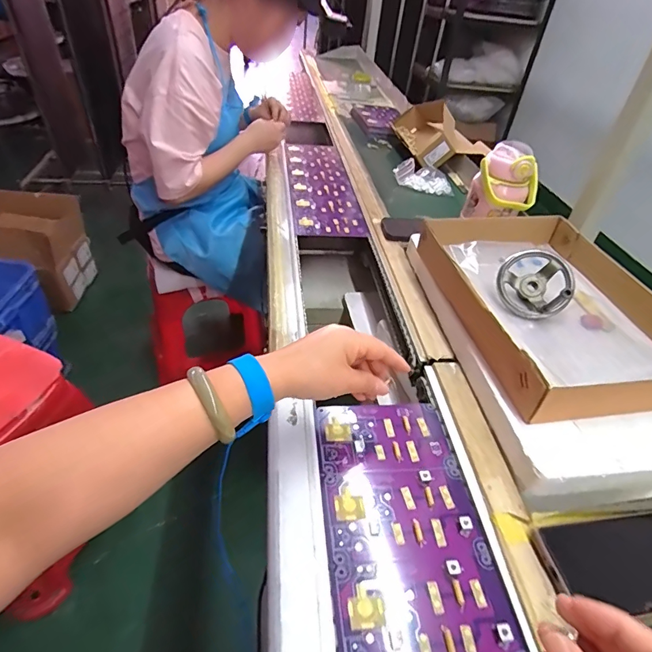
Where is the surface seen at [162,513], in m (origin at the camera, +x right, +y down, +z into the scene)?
(-0.420, 0.480, 1.076)

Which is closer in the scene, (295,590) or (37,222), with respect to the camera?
(295,590)

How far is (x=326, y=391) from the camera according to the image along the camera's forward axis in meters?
0.38

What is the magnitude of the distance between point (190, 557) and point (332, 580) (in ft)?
2.77

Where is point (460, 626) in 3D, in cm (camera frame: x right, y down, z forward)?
(10.5, 23.5, 32.9)

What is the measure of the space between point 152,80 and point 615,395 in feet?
2.93

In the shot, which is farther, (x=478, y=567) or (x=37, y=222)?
(x=37, y=222)

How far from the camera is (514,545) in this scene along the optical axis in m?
0.37

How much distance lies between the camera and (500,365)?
46.5 cm

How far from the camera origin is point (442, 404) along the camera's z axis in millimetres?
495

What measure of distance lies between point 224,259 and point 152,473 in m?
0.81

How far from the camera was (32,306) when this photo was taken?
123.0cm

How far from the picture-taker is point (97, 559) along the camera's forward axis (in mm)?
1010

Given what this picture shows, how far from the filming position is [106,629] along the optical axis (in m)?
0.94

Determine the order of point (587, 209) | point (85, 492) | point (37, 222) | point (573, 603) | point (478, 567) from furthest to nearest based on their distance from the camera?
1. point (37, 222)
2. point (587, 209)
3. point (478, 567)
4. point (85, 492)
5. point (573, 603)

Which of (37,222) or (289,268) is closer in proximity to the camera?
(289,268)

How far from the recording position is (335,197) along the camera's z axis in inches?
36.33

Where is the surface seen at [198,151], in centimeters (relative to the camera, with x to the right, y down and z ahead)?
(-27.2, -37.5, 90.0)

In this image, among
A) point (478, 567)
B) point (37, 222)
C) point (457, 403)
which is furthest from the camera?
point (37, 222)

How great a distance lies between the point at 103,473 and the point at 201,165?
783 mm

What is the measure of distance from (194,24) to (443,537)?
0.95 meters

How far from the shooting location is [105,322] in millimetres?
1795

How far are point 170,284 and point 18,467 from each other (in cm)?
96.4
